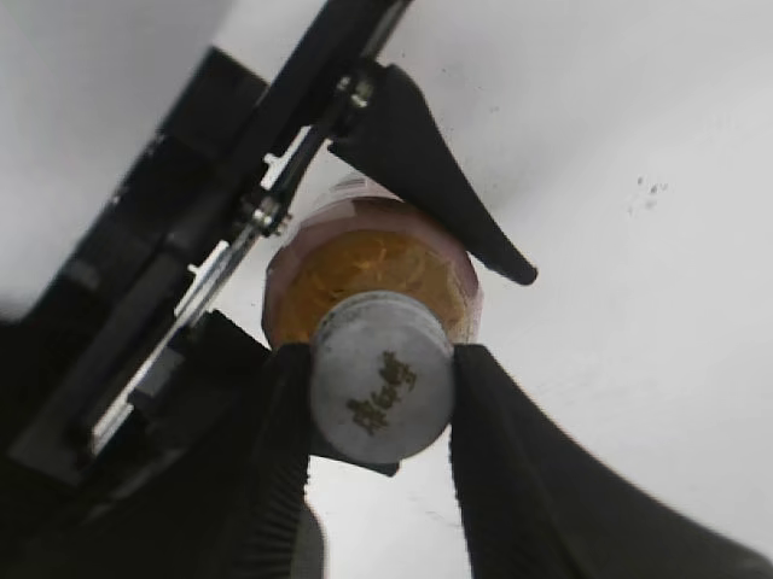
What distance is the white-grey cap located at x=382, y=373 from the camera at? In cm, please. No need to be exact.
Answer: Approx. 11 centimeters
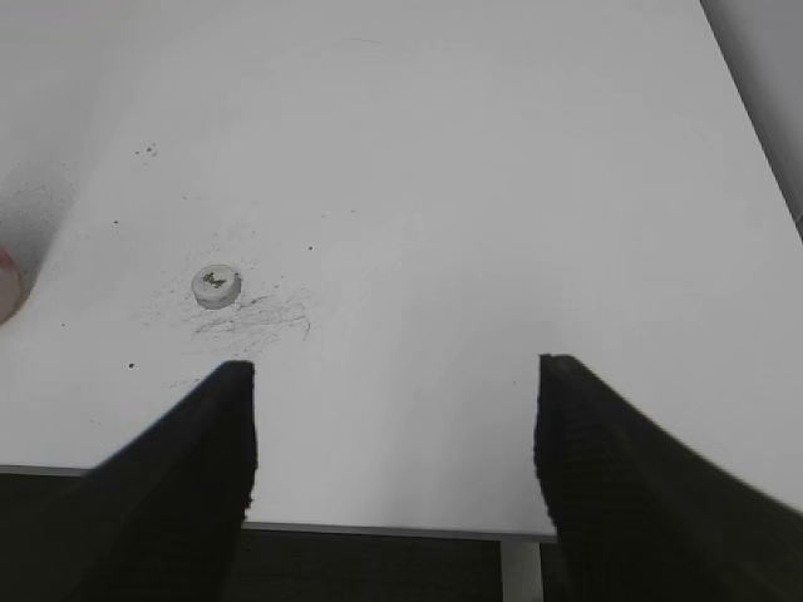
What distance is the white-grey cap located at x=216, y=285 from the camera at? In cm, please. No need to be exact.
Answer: Approx. 40 centimeters
